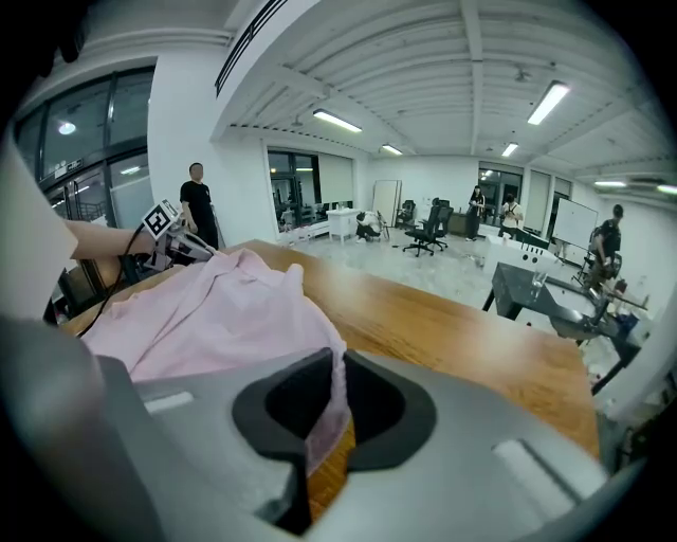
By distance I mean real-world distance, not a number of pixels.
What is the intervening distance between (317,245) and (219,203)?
2.487 metres

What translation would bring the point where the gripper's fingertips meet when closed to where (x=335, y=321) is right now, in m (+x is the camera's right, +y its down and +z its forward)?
(0.001, 0.013, 0.097)

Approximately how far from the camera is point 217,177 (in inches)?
93.36

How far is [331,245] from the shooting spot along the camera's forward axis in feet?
13.544

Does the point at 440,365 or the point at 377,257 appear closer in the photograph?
the point at 440,365

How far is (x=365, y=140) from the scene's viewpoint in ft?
13.051

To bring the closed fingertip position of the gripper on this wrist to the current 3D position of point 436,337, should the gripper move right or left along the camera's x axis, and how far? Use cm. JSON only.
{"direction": "right", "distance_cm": 12.1}

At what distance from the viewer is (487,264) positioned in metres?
2.286

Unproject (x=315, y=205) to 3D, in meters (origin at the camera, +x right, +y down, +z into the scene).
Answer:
(-0.788, -2.080, 4.865)

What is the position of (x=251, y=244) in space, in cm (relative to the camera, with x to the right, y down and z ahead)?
(-37.9, -11.4, 62.2)

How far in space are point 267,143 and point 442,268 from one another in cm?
456.5

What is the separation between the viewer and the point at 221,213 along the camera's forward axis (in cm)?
264.4

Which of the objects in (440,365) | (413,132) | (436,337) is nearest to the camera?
(440,365)

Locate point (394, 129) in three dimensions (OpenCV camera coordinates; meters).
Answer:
(1.308, -3.443, 3.023)

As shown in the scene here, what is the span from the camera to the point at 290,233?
388.0cm

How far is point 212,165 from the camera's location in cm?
221.5

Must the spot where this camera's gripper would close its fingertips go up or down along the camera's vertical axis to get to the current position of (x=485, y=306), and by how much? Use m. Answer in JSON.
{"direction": "down", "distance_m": 0.207}

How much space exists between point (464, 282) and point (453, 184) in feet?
13.505

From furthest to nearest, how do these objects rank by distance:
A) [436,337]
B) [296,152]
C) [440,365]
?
[296,152] > [436,337] > [440,365]

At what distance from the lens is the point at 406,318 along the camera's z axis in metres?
0.200

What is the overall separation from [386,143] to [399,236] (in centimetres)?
299.1

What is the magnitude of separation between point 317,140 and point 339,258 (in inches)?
139.82

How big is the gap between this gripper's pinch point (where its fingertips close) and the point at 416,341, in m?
0.114

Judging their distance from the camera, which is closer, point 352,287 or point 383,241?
point 352,287

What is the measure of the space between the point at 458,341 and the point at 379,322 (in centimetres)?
10.1

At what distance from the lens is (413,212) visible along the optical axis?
17.708ft
